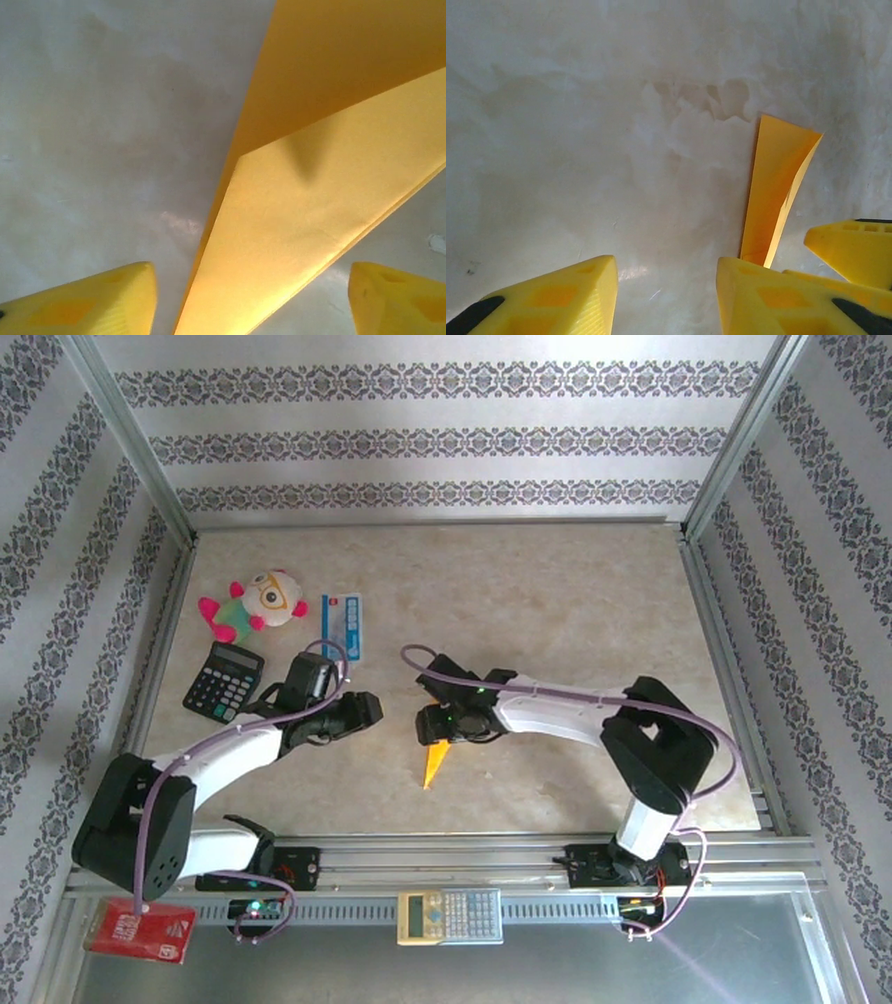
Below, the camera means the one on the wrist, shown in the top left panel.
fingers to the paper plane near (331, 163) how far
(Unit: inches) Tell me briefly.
The distance from the fingertips to the paper plane near (331, 163) is 1.7 in.
